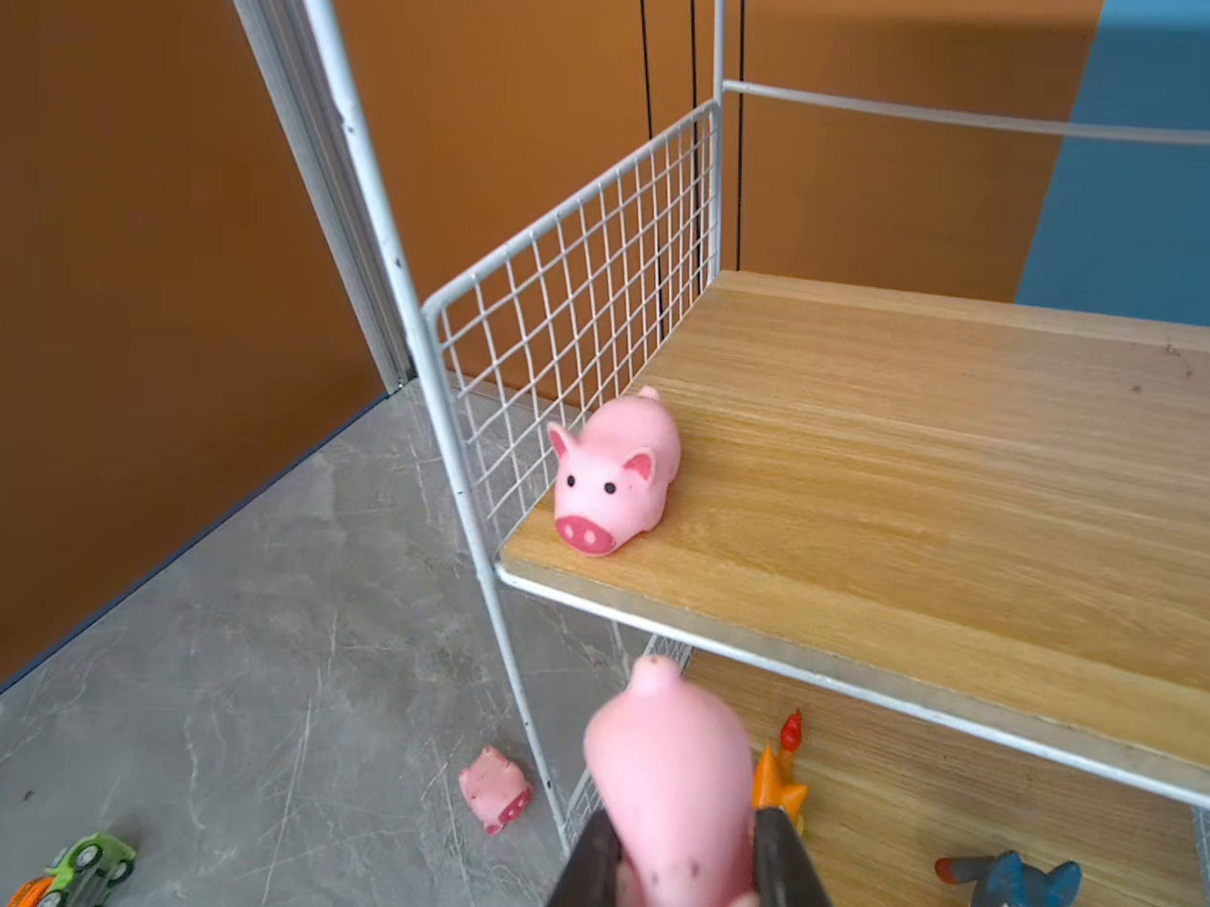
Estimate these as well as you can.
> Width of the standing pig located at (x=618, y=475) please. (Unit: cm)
roughly 3.8 cm
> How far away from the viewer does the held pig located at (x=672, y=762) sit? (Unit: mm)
About 88 mm.
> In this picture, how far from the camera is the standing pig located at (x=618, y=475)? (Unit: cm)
Roughly 16.7 cm.
